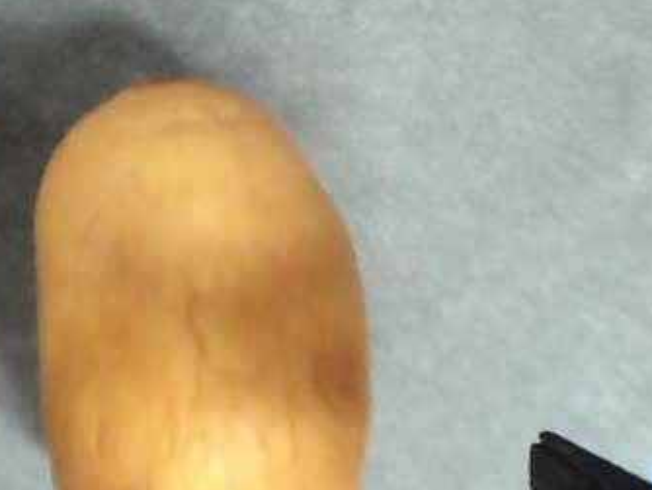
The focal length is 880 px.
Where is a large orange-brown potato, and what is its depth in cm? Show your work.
Location: (205, 326)
Edges: (42, 366), (366, 349)
Size in pixels = sqrt((366 - 42)^2 + (366 - 349)^2) = 324 px
Physical size ≈ 5.2 cm
Distance from the camera = focal length * physical size / size in pixels = 880 * 5.2 / 324 = 14.1 cm
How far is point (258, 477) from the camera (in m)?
0.135
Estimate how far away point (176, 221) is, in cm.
12.8
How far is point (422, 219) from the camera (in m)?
0.195
